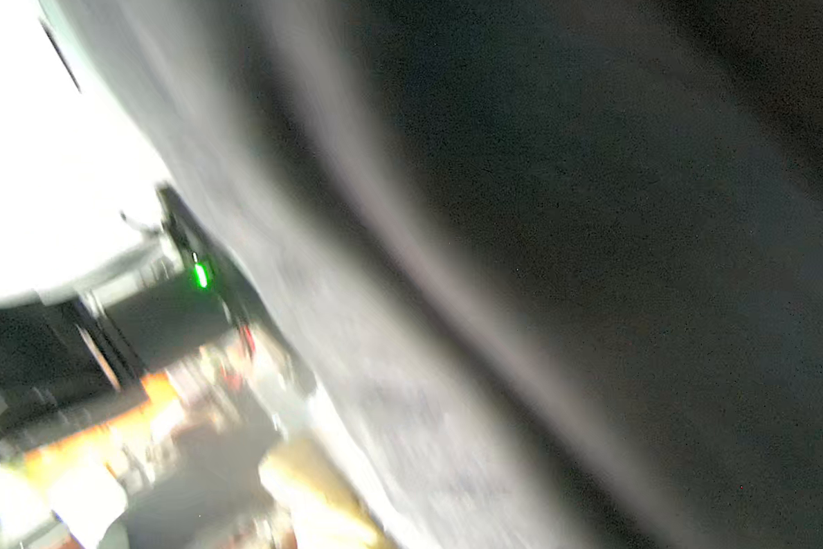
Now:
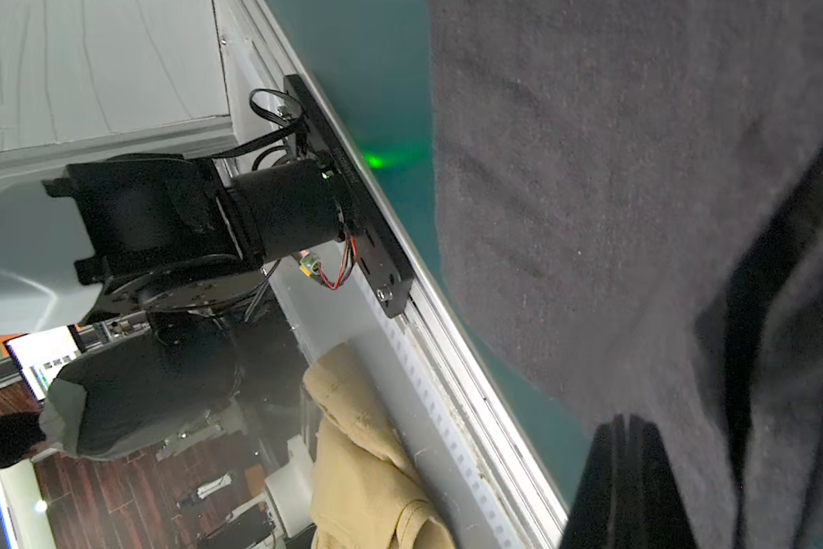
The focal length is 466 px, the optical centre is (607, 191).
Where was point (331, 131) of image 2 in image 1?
[188, 220]
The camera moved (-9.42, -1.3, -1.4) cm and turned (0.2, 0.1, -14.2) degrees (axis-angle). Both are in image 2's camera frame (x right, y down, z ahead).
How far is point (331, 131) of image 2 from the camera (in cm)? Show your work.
Same point in image 1: (188, 220)
Lens distortion: small
Corrected for the turn = (188, 220) rotated by (-0.2, -0.1, 14.2) degrees = (192, 118)
Parallax in x = 192 − 331 = -139 px
Pixels from centre = 192 − 607 = -415 px
Depth = (focal length × move right − pixels from centre × move ahead) / parallax = (466 × (-9.42) − (-415) × (-1.4)) / (-139) = (-4389.72 − 581) / (-139) = -4970.72 / (-139) = 35.8 cm
